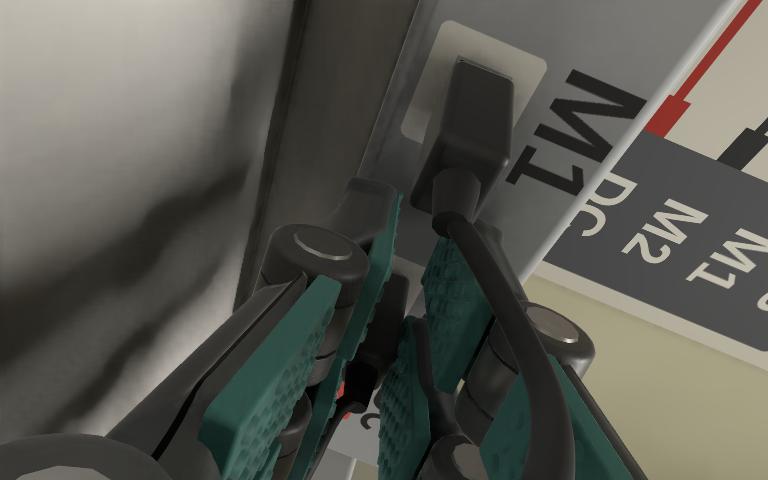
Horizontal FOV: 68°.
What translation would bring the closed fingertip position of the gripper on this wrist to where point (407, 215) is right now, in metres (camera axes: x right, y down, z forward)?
(0.005, -0.025, 0.015)

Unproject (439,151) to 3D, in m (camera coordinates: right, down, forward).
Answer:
(0.009, -0.015, 0.094)

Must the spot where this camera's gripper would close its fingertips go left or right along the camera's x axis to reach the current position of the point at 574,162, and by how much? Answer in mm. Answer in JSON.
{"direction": "right", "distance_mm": 40}

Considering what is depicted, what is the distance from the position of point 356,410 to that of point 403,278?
0.038m

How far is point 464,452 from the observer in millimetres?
102

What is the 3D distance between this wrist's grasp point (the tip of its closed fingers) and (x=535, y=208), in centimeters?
4.3

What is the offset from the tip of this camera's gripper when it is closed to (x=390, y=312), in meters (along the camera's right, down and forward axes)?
(0.001, 0.000, 0.018)

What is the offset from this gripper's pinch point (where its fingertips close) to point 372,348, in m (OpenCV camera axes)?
(-0.004, 0.008, 0.009)

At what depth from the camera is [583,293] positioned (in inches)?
19.26

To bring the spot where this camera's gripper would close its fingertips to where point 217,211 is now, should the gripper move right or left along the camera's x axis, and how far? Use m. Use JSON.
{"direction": "left", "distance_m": 0.038}

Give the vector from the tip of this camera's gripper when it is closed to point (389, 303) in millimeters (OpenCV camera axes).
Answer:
(0, -2, 20)

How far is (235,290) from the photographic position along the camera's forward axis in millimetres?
188

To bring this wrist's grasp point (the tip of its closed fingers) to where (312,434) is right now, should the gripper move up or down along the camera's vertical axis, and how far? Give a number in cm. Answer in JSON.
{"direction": "down", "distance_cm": 1.7}

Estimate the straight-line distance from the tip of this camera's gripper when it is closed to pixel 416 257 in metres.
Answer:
0.028

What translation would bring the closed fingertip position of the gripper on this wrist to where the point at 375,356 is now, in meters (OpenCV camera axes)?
(-0.003, 0.010, 0.009)

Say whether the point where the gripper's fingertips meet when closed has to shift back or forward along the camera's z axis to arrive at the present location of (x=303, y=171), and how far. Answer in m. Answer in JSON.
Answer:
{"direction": "forward", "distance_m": 0.033}

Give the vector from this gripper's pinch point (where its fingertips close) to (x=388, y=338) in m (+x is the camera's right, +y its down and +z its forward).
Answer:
(0.000, 0.006, 0.013)

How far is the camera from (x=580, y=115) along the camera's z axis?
0.376 feet
